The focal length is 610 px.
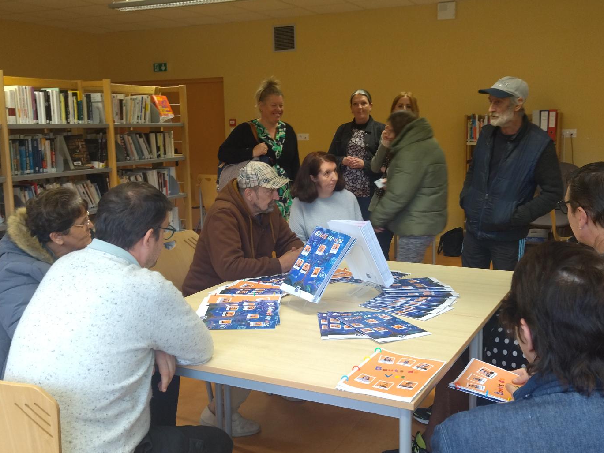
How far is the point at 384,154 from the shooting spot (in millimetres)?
4409

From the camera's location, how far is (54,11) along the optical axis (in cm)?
734

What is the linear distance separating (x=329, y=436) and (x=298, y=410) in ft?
1.01

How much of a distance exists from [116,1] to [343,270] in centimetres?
518

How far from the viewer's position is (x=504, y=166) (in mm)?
3279

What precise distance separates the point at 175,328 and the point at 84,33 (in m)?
8.40

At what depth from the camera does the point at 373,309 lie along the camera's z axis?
2.29 metres

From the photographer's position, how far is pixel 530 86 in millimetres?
6620

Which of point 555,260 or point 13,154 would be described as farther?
point 13,154

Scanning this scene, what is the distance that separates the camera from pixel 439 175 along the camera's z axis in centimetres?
360

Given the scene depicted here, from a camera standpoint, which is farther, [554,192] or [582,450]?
[554,192]

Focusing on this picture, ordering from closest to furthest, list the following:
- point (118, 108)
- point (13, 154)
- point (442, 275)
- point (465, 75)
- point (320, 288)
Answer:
point (320, 288), point (442, 275), point (13, 154), point (118, 108), point (465, 75)

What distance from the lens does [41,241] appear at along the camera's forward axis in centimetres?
239

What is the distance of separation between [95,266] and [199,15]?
6559 millimetres

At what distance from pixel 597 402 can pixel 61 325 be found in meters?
1.21

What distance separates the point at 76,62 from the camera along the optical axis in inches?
351

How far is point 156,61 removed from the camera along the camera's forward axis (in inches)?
347

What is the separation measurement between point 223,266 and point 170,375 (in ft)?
3.10

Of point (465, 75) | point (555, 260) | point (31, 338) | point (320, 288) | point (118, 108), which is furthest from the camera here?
point (465, 75)

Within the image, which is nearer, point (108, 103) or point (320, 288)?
point (320, 288)

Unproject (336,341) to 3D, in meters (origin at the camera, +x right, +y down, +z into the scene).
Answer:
(0.11, 0.37, 1.97)

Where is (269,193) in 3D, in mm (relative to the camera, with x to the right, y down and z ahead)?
(-145, -149, 2753)

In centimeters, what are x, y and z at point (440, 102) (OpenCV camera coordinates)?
(163, -146, 711)
